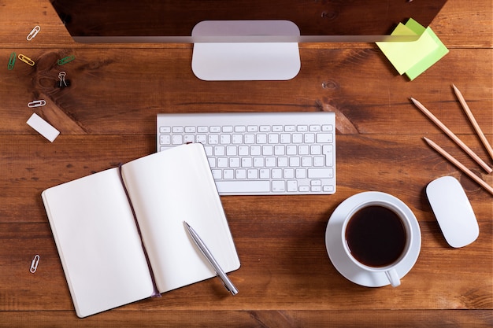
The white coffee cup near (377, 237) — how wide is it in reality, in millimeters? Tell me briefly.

Probably around 105 mm.

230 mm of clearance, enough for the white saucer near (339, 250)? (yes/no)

Yes

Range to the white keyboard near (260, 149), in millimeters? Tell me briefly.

Roughly 1094 mm from the viewpoint.

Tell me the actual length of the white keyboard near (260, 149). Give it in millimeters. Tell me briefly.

It's about 281 mm long.

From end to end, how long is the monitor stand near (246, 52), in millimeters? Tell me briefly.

166 mm, roughly.

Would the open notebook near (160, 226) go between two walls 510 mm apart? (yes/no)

Yes

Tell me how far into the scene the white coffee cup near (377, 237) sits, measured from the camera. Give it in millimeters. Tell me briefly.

1027 mm, roughly.

